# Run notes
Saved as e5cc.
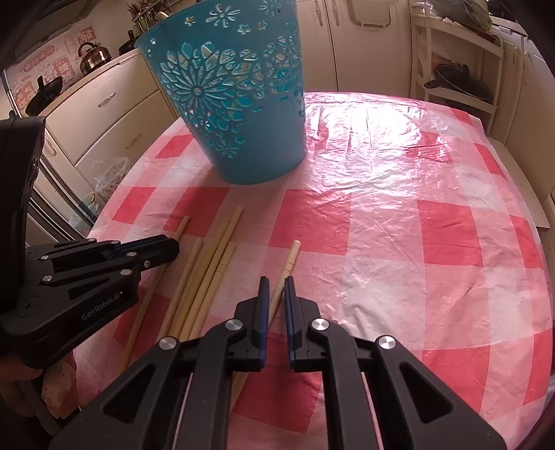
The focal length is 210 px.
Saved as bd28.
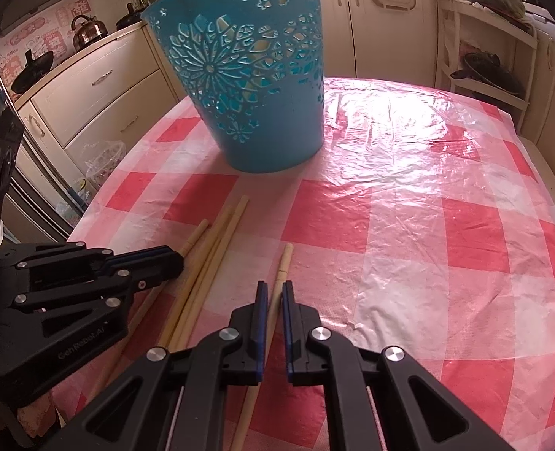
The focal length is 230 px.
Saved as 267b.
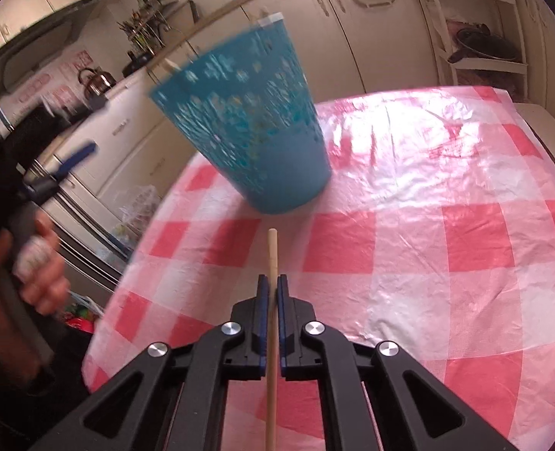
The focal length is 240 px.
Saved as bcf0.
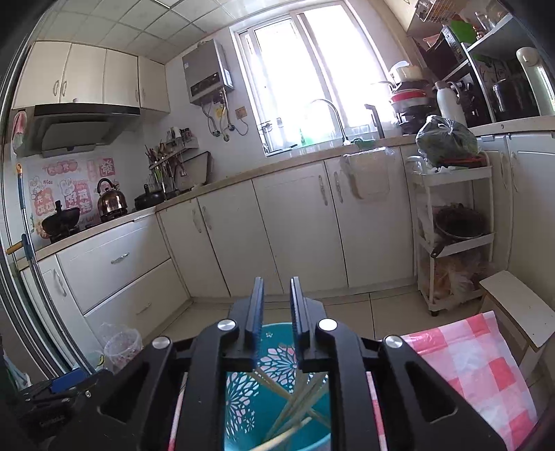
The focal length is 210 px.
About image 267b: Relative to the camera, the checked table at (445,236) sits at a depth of 13.7 centimeters.
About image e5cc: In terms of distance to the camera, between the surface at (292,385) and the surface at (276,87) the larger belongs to the surface at (276,87).
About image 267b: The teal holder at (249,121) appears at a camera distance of 14.8 centimeters.
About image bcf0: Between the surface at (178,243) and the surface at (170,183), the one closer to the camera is the surface at (178,243).
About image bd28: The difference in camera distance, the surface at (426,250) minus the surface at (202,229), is -4.6 centimeters.
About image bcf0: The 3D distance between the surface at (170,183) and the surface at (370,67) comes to 191.3 centimeters.
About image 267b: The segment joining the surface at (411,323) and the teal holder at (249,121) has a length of 16.6 centimeters.
